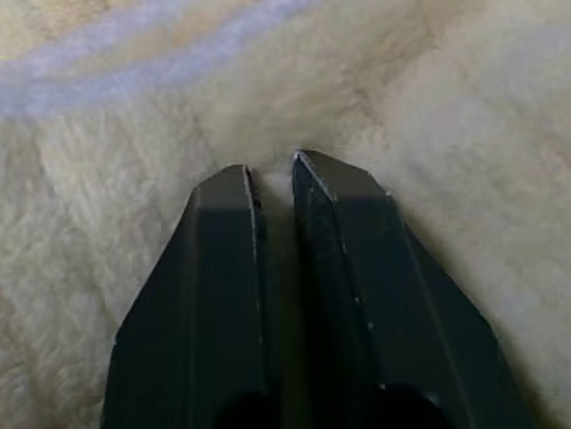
Operator: I'd like the distance from the camera to the spot at x=18, y=310. [millimetres] No need to be exact. Digits only.
Robot: 80
Operator: Give me the depth of the spot at x=72, y=32. [millimetres] No need to be exact. Digits only.
Robot: 104
Operator: Estimate depth: the spot at x=477, y=179. [millimetres] No need to be exact. Digits only.
Robot: 88
Operator: please estimate depth for the spot at x=486, y=135
[millimetres] No need to be exact. Digits only.
Robot: 90
Operator: Please give distance of the spot at x=183, y=232 from the spot at x=477, y=179. [millimetres] No need to be exact. Digits only.
Robot: 38
